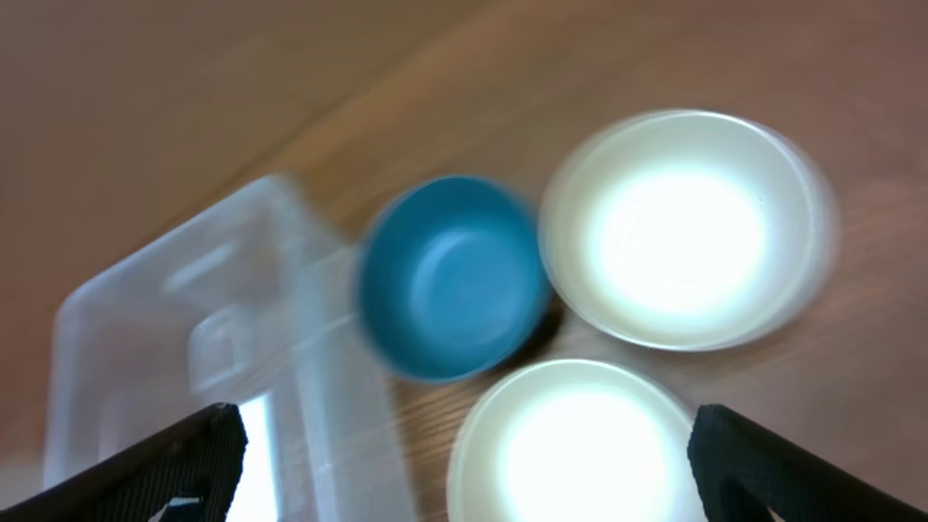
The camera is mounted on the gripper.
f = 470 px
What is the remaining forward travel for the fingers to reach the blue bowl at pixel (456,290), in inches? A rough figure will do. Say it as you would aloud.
twelve inches

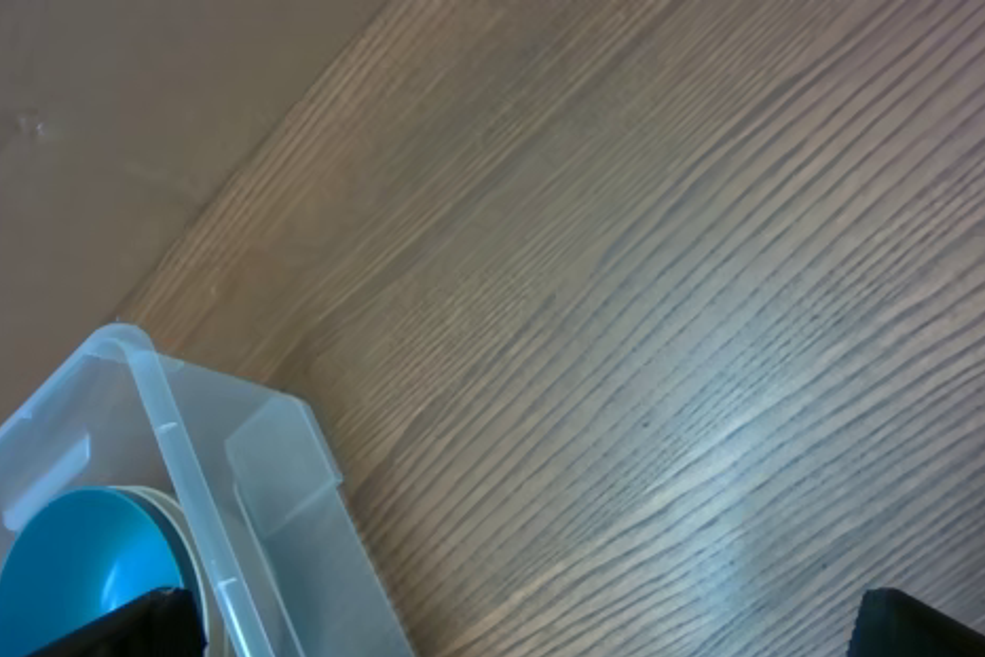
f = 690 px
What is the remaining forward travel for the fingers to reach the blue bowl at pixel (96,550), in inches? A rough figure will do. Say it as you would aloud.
eleven inches

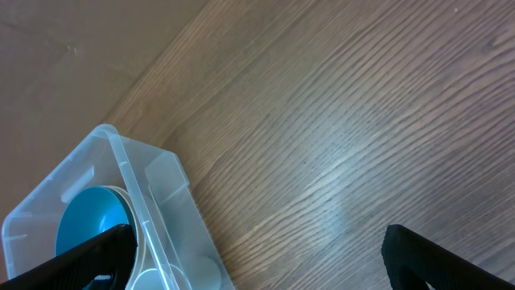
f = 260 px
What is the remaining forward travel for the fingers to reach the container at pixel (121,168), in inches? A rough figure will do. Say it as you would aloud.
eight inches

